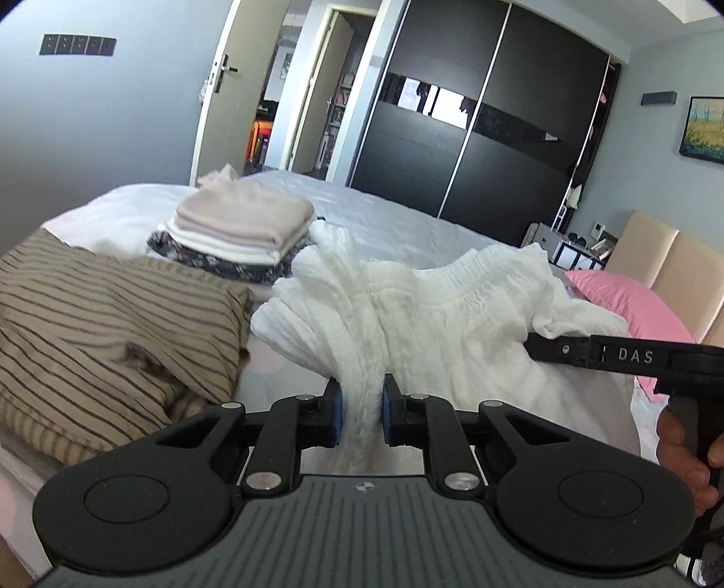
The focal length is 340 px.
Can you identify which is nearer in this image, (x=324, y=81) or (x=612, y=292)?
(x=612, y=292)

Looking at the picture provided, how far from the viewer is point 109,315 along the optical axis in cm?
19.9

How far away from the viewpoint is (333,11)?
8.914ft

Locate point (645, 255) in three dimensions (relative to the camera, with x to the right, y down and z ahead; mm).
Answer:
(1485, -235, 1307)

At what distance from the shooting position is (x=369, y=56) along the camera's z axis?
2039mm

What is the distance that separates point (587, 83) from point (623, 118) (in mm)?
401

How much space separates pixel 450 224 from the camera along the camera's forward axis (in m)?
1.545

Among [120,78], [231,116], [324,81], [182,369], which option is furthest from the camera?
[324,81]

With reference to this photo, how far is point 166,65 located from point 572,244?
2502 mm

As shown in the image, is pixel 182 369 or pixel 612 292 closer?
pixel 182 369

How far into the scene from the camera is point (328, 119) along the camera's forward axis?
3925mm

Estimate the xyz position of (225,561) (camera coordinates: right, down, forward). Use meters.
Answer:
(-0.022, 0.041, 0.038)

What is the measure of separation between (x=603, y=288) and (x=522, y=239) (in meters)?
1.436

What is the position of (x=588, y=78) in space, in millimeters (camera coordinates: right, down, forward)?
(1781, -1766, 1778)

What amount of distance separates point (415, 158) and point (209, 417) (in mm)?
2583

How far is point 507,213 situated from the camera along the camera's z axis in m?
2.393

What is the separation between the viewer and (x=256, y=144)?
12.009 ft

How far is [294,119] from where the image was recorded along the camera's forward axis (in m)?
3.351

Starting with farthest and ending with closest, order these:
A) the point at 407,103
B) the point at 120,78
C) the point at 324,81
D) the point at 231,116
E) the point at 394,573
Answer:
the point at 324,81 > the point at 407,103 > the point at 231,116 > the point at 120,78 > the point at 394,573

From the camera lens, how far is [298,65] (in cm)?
309.0

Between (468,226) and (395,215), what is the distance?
1.344 metres

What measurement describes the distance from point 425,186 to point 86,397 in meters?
2.562

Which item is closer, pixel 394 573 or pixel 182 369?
pixel 394 573
